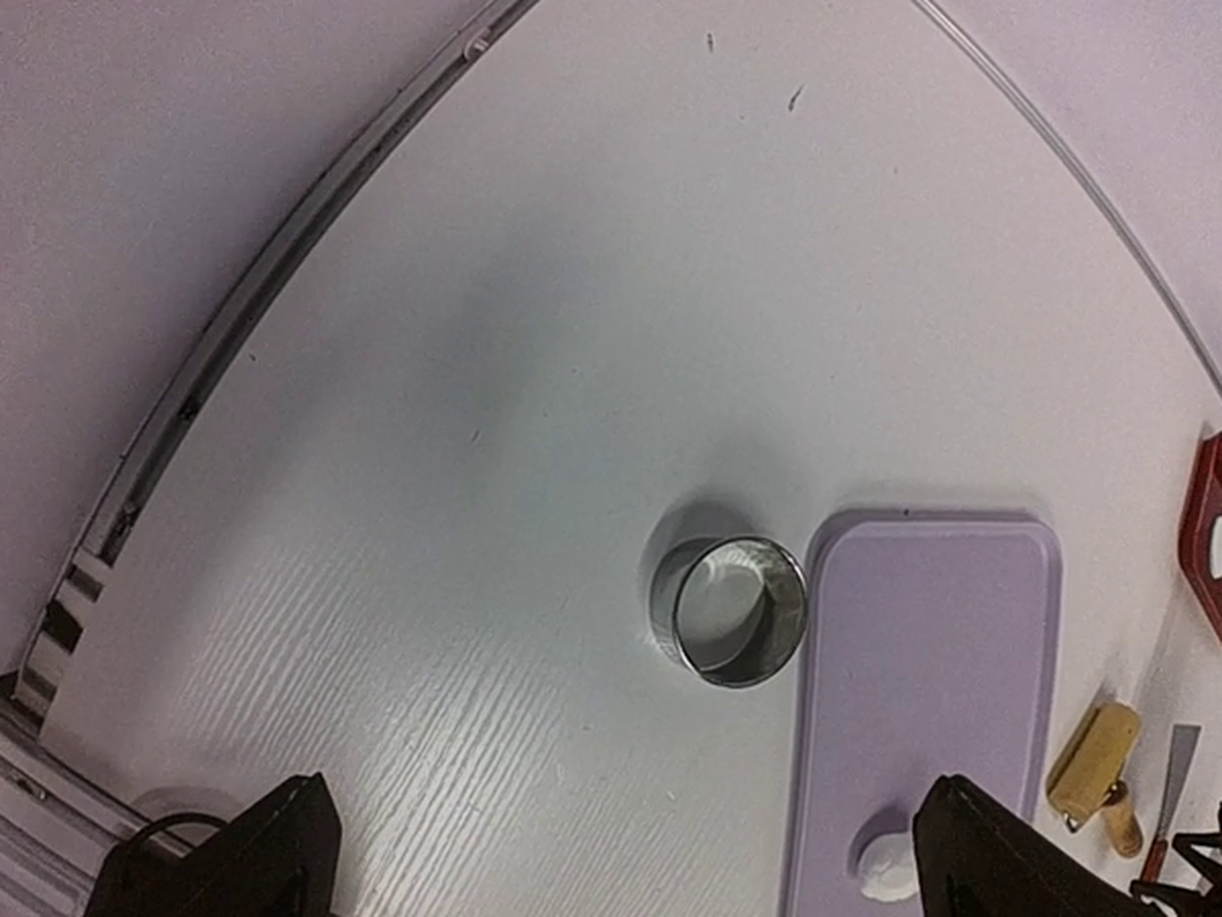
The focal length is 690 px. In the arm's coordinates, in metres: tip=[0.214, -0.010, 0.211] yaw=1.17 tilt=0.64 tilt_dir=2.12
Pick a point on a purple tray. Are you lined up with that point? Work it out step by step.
Purple tray: at (933, 632)
Going straight down, the gripper lands at: (443, 615)
Error right in the image ≈ 0.285 m
Error up in the image ≈ -0.030 m
Image right, in the arm's axes = (cos(yaw), sin(yaw)) = (cos(1.17), sin(1.17)) = (0.390, 0.921)
Image up, in the arm's axes = (-sin(yaw), cos(yaw)) = (-0.921, 0.390)
Move = error right * image right + error up * image up = 0.285 * (0.390, 0.921) + (-0.030) * (-0.921, 0.390) = (0.139, 0.251) m
Goal = tip + move = (0.214, -0.010) + (0.139, 0.251) = (0.353, 0.241) m
Distance to move = sqrt(0.139^2 + 0.251^2) = 0.287 m
Lined up (within 0.02 m)? 0.287 >= 0.02, so no
